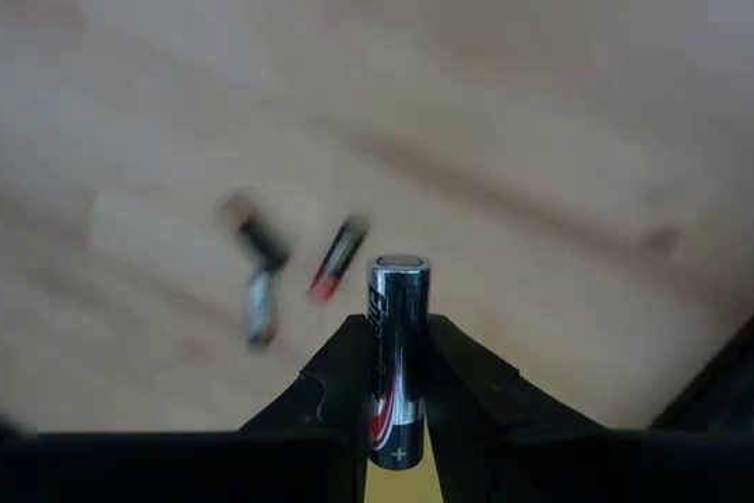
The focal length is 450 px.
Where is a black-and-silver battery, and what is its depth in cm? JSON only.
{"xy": [395, 348], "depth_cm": 9.3}
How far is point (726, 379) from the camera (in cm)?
22.3
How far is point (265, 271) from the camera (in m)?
0.269
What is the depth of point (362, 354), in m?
0.080
